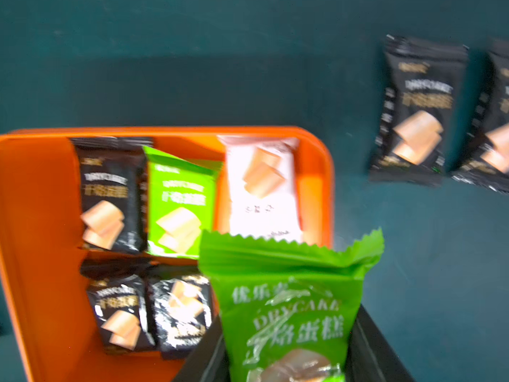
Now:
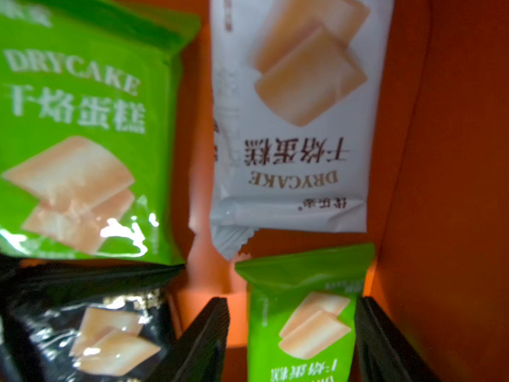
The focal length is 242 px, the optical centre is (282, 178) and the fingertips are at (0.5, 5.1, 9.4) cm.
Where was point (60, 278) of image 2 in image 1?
[166, 268]
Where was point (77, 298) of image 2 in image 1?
[172, 276]
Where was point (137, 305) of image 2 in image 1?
[196, 282]
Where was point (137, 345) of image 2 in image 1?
[195, 304]
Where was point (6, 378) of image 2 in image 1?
[140, 316]
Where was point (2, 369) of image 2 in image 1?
[139, 311]
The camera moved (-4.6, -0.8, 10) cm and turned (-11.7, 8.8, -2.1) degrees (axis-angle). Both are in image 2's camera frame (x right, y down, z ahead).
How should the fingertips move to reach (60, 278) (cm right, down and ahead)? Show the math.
Same point in image 1: (166, 268)
Lens distortion: small, but non-square pixels can throw off triangulation
Depth by eye ≈ 8.1 cm
Right of the camera ≈ -7.5 cm
Down from the camera ≈ 3.1 cm
From the fingertips = (right, down, depth) - fingertips = (-7.5, 3.1, 8.1) - (0.5, 5.1, 9.4) = (-8.0, -2.0, -1.3) cm
Is that point where the fingertips would close? no
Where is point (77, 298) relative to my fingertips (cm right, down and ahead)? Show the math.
Same point in image 1: (172, 276)
Lens distortion: small
With the camera's turn undone = (172, 276) rotated by (11.7, -8.8, 2.1) degrees = (129, 223)
Shift in y = 223 - 298 = -75 px
Pixels from centre = 223 - 178 = 45 px
Depth = (focal length · move down - pixels from centre · move ahead) / shift = (242 · (-0.8) - 45 · 10) / (-75) = (-193.6 - 450) / (-75) = -643.6 / (-75) = 8.6 cm
Right of the camera ≈ -7.3 cm
Down from the camera ≈ 4.0 cm
From the fingertips = (right, down, depth) - fingertips = (-7.3, 4.0, 8.6) - (0.5, 5.1, 9.4) = (-7.8, -1.1, -0.8) cm
Is that point where the fingertips would close? no
